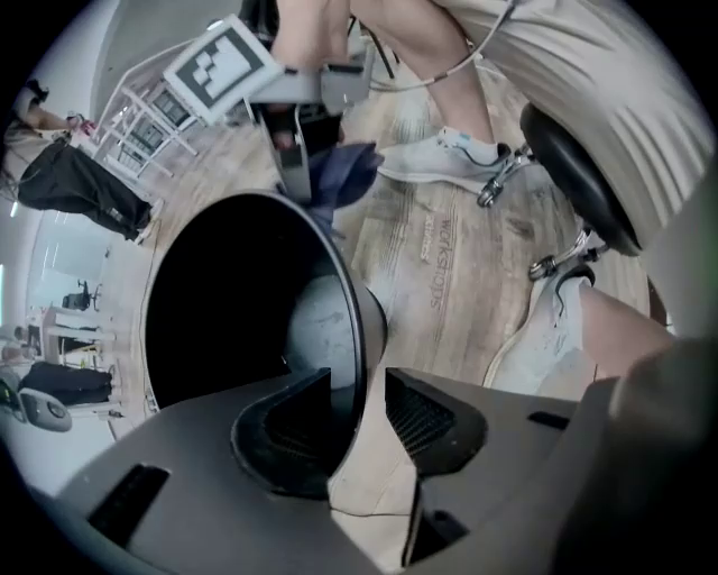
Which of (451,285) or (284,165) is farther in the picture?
(451,285)

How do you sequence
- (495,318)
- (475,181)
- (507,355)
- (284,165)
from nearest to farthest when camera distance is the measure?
(284,165) → (507,355) → (495,318) → (475,181)

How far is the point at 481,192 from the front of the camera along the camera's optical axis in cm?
30.4

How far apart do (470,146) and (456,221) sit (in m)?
0.16

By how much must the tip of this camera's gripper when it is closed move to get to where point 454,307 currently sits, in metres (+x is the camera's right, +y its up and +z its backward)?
(0.166, 0.014, -0.178)

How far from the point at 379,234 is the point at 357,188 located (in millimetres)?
148

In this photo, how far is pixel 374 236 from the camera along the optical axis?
13.67 inches

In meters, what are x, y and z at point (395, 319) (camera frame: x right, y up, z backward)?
(0.064, -0.061, -0.304)

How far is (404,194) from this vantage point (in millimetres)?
357

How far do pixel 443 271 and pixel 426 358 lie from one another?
0.546ft

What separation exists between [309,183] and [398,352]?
29.0 centimetres

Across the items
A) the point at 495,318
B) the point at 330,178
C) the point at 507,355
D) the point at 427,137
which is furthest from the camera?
the point at 427,137

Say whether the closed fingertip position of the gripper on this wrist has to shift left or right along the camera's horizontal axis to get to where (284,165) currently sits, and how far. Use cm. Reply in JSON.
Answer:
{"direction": "left", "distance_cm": 7.9}

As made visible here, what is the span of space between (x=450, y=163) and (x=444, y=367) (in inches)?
16.00

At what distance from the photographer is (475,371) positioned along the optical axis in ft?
0.83

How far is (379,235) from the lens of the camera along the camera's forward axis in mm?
346

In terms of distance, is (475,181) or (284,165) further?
(475,181)

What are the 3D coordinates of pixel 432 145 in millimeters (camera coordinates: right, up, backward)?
(152, 299, -283)

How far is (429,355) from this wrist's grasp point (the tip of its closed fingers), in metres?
0.21

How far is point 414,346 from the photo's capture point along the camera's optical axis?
28.7 cm

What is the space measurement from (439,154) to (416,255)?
226 millimetres

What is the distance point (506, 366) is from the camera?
215mm

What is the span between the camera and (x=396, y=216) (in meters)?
0.35

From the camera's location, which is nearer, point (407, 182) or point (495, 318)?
point (495, 318)

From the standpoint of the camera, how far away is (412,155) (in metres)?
0.32

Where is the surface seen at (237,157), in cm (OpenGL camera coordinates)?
(-55.2, 57.5, -54.8)

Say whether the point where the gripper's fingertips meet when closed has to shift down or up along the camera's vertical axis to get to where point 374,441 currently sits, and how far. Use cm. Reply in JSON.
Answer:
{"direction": "down", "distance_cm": 25.1}
